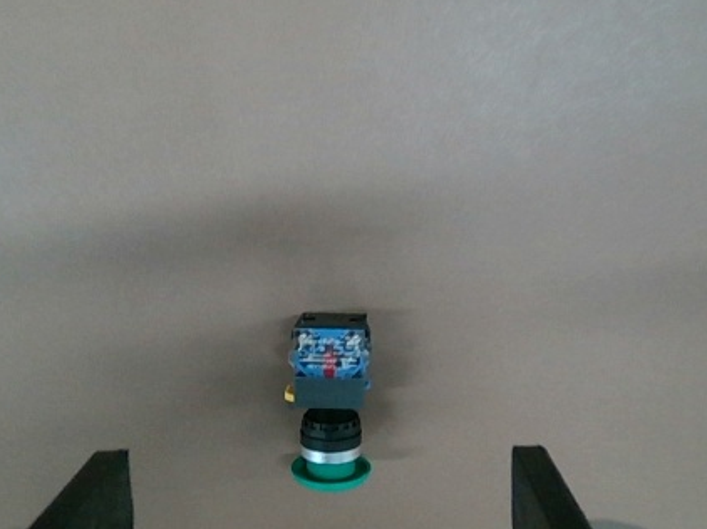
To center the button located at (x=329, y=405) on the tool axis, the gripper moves 0.4 cm to the left and 3.9 cm down.
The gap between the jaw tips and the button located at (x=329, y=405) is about 13.4 cm.
